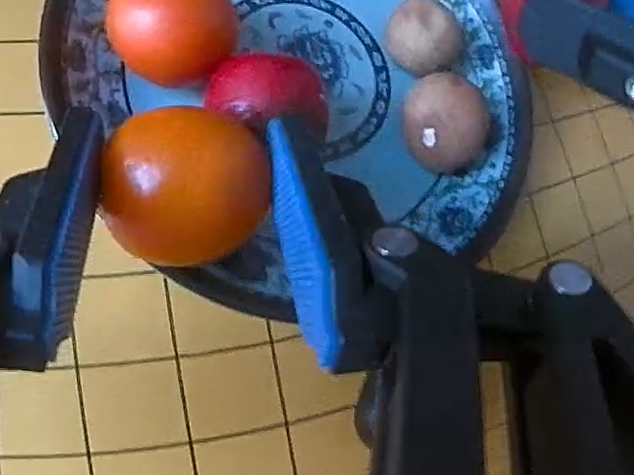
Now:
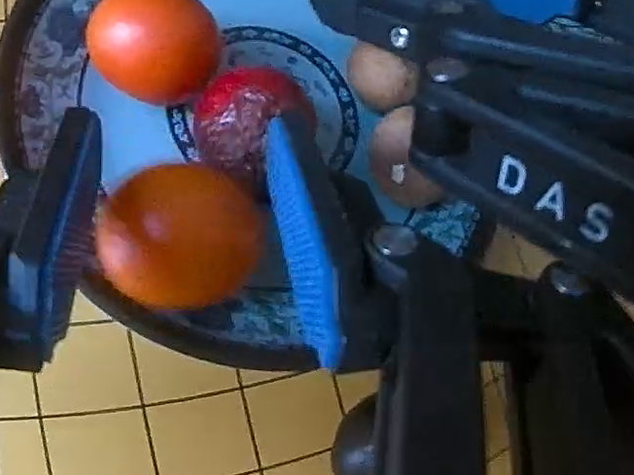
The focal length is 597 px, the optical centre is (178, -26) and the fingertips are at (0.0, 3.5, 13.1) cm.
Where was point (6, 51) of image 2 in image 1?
[51, 9]
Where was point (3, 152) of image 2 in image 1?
[50, 105]
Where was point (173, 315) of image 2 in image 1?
[204, 265]
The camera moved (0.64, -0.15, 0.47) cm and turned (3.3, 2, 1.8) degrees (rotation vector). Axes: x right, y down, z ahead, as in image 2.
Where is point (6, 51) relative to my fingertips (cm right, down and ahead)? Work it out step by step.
Same point in image 1: (51, 9)
Lens distortion: too large to triangulate
Depth ≈ 14.8 cm
Right of the camera ≈ -4.4 cm
Down from the camera ≈ 2.0 cm
Offset = (right, down, depth) - fingertips = (-4.4, 2.0, 14.8) - (0.0, 3.5, 13.1) = (-4.4, -1.5, 1.7) cm
Would closing now pinch that exact spot? no
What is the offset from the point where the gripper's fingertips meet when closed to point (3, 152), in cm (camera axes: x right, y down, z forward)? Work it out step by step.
Same point in image 1: (50, 105)
Lens distortion: too large to triangulate
Depth ≈ 13.0 cm
Right of the camera ≈ -4.1 cm
Down from the camera ≈ 4.2 cm
Offset = (right, down, depth) - fingertips = (-4.1, 4.2, 13.0) - (0.0, 3.5, 13.1) = (-4.1, 0.7, -0.1) cm
Would closing now pinch that exact spot? maybe
